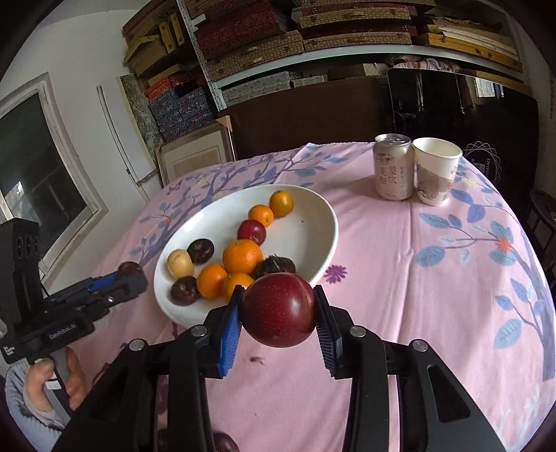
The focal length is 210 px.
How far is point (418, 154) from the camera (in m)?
0.23
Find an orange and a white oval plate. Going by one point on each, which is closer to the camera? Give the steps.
Orange: pixel (242, 255), depth ≈ 23.1 cm
White oval plate: pixel (305, 236), depth ≈ 28.1 cm
Depths: 23.1 < 28.1
Closer to the camera: orange
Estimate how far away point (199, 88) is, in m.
1.05
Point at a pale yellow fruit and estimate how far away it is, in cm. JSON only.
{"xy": [180, 266], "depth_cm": 25.4}
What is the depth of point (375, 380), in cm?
4.9
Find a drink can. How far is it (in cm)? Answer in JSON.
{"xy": [394, 157], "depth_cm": 24.5}
